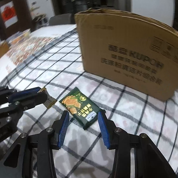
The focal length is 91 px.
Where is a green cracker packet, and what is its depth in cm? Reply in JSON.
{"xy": [82, 109], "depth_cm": 16.7}
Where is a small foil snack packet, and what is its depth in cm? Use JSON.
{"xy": [49, 101], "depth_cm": 14.5}
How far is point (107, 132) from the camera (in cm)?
7.6
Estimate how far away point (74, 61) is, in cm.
28.0
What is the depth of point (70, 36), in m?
0.445
